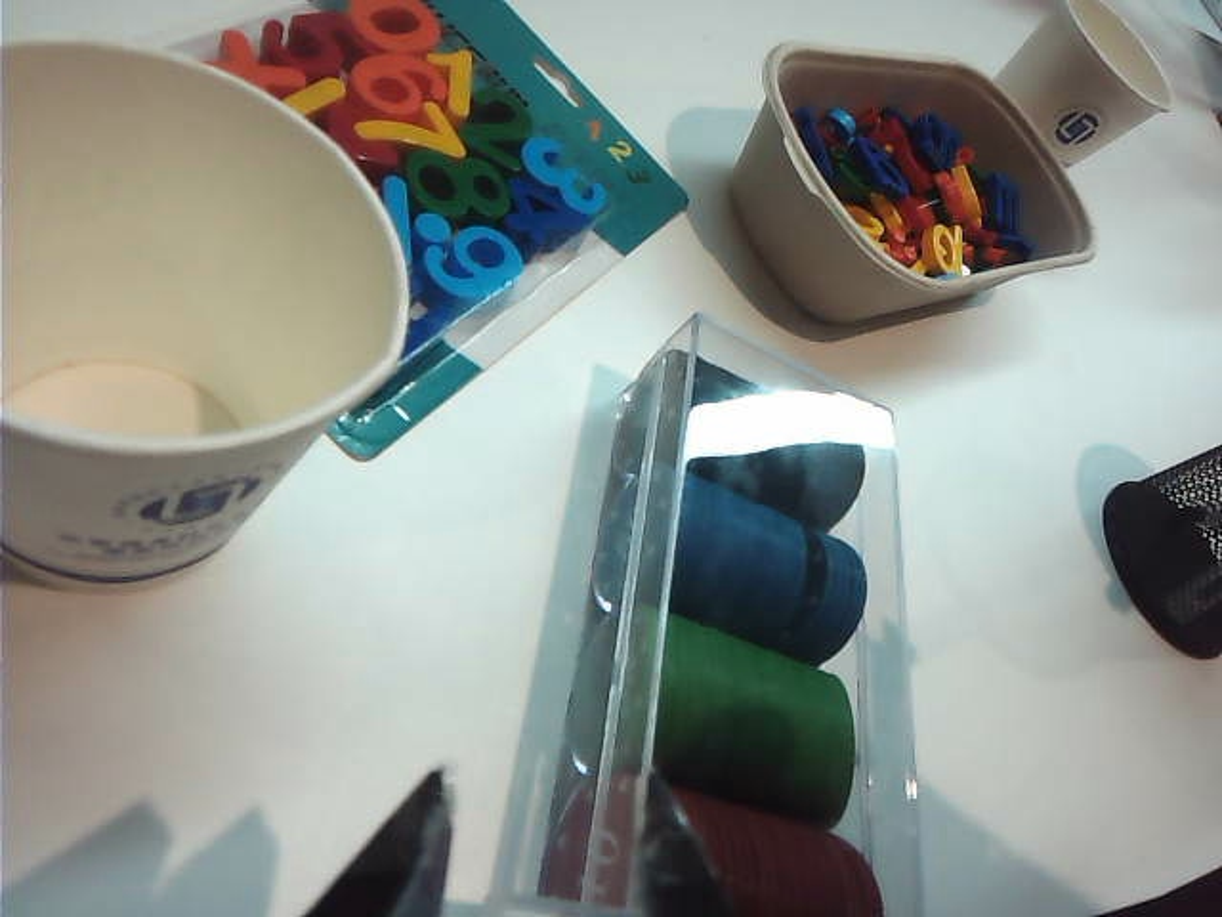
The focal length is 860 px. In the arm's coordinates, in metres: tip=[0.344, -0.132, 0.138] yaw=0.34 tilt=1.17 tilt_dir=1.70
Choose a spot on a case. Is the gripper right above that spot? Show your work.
Case: at (745, 633)
Going straight down, the gripper lands: below the image
Error right in the image ~ 0.080 m
Error up in the image ~ 0.067 m
Image right, in the arm's axes = (cos(yaw), sin(yaw)) = (cos(0.34), sin(0.34)) = (0.943, 0.333)
Image up, in the arm's axes = (-sin(yaw), cos(yaw)) = (-0.333, 0.943)
Move = error right * image right + error up * image up = 0.080 * (0.943, 0.333) + 0.067 * (-0.333, 0.943) = (0.053, 0.090) m
Target = tip + move = (0.344, -0.132) + (0.053, 0.090) = (0.397, -0.042) m
Length of the move = sqrt(0.053**2 + 0.090**2) = 0.104 m
Lined up (within 0.02 m)? 0.104 >= 0.02, so no
